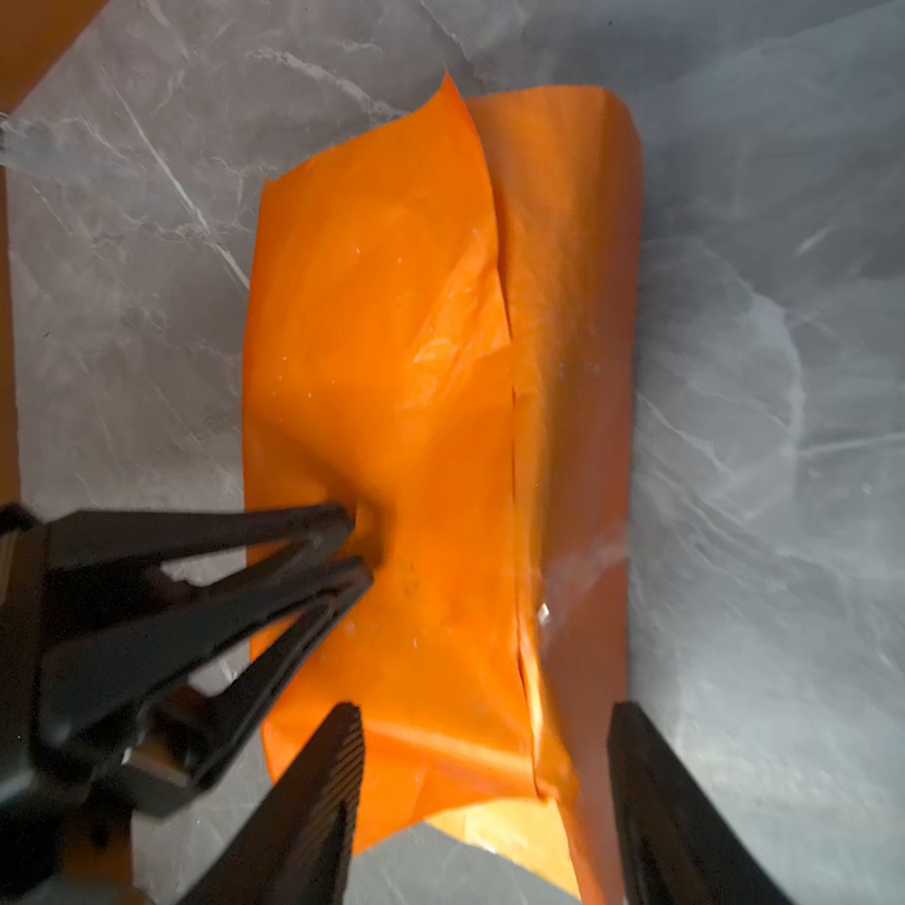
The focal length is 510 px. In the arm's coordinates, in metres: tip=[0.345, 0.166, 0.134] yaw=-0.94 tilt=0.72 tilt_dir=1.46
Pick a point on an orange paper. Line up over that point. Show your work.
Orange paper: pixel (446, 259)
Going straight down, the gripper lands at: (657, 583)
Gap right in the picture: about -0.041 m
Gap up in the picture: about 0.102 m
Picture right, in the arm's axes = (cos(yaw), sin(yaw)) = (cos(-0.94), sin(-0.94)) = (0.590, -0.808)
Picture up, in the arm's axes = (-sin(yaw), cos(yaw)) = (0.808, 0.590)
Move = gap right * picture right + gap up * picture up = -0.041 * (0.590, -0.808) + 0.102 * (0.808, 0.590) = (0.058, 0.093) m
Target = tip + move = (0.345, 0.166) + (0.058, 0.093) = (0.403, 0.259) m
Distance to move = sqrt(0.058^2 + 0.093^2) = 0.110 m
Lined up before moving (within 0.02 m)? 0.110 >= 0.02, so no
